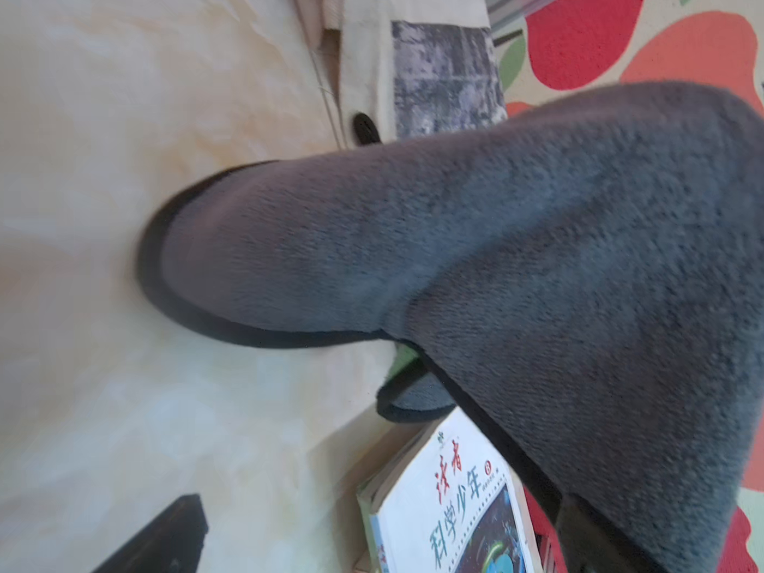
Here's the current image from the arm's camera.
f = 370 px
[request] If someone dragged the fluffy grey cloth at pixel (x=571, y=248) to the book at pixel (x=440, y=500), would that drag bring the object closer to the camera or farther from it?
[reply] farther
[request] Relative to the gripper, is the book at pixel (x=440, y=500) on the right or the left in this photo?
[reply] right
[request] Would you say my fingertips are to the left of the fluffy grey cloth at pixel (x=571, y=248)? (yes/no)
[reply] yes
